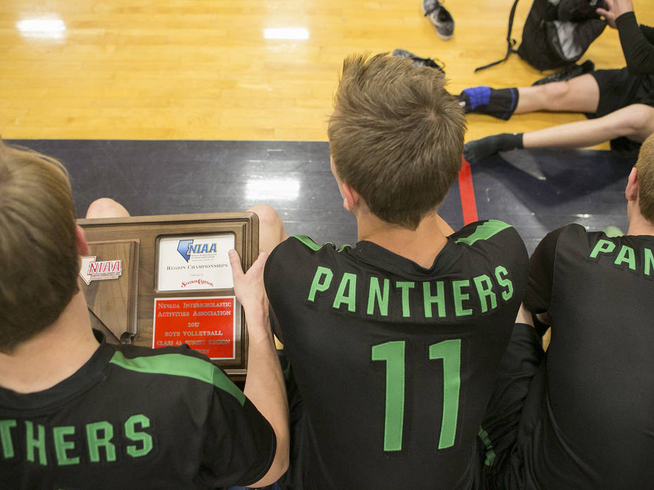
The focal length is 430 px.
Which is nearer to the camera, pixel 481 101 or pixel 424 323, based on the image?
pixel 424 323

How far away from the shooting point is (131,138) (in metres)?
2.33

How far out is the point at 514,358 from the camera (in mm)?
1344

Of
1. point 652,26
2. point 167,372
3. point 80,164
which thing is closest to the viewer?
point 167,372

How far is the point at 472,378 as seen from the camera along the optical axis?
92 centimetres

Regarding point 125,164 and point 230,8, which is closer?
point 125,164

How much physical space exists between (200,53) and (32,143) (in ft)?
3.45

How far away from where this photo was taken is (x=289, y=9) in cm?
275

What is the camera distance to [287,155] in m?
2.29

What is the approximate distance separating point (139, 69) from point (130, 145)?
0.55 m

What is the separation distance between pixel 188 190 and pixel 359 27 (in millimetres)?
1495

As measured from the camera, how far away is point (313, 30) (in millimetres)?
2680

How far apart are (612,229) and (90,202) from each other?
2.54 m

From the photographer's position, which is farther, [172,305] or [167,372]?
[172,305]

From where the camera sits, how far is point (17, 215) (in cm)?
62

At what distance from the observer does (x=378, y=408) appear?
2.91ft

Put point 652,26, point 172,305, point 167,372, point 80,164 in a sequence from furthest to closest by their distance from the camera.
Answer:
point 652,26 > point 80,164 > point 172,305 > point 167,372

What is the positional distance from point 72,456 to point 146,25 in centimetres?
269

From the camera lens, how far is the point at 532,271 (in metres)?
1.31

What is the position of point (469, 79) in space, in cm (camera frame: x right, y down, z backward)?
(84, -98, -255)

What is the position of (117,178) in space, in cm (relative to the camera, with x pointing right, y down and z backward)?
(-107, -34, -222)

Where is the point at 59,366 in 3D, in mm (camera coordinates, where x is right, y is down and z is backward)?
(-473, 215, -765)

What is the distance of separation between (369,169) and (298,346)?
16.1 inches
